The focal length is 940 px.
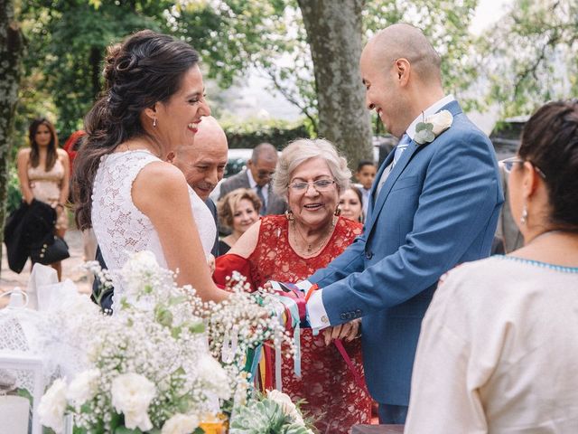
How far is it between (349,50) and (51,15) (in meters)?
15.0

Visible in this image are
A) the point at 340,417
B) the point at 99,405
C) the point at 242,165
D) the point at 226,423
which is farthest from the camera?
the point at 242,165

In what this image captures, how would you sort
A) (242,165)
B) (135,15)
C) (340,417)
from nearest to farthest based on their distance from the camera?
(340,417) < (242,165) < (135,15)

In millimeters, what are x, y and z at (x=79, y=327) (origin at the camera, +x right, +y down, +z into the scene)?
(-495, 261, 2219)

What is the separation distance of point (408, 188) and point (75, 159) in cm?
122

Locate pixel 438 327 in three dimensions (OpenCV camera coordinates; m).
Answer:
(0.32, 0.24, 2.02)

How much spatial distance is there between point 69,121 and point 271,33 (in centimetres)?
566

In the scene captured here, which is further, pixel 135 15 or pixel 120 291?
pixel 135 15

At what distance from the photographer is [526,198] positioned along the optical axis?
2.03 meters

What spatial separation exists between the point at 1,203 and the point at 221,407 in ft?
16.3

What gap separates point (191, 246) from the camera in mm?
2959

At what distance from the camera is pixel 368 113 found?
33.5ft

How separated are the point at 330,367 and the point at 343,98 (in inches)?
249

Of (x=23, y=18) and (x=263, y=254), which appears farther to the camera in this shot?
(x=23, y=18)

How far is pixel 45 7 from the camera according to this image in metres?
22.9

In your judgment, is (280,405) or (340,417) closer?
(280,405)

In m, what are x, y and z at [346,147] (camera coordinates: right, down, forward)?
(0.63, -0.76, 10.36)

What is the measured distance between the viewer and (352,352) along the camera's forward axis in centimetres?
413

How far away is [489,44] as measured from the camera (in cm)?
2016

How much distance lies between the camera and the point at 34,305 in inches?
106

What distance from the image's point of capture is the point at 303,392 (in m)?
4.13

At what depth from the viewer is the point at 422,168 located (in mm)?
3508

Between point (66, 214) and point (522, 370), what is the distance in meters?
9.49
